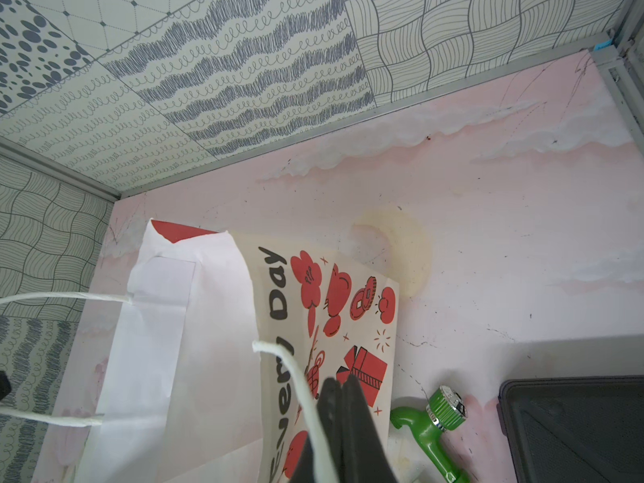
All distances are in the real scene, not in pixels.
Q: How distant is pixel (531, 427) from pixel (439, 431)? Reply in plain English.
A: About 9.5 cm.
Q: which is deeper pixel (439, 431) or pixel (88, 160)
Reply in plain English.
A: Pixel (88, 160) is further away.
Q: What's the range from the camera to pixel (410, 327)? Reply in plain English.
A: That's 37.4 cm.
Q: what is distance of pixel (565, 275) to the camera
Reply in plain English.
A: Around 31.6 cm.
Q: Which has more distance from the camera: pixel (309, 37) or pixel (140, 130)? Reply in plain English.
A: It's pixel (140, 130).
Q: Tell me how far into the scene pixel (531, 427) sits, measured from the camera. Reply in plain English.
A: Somewhere near 24.4 cm.
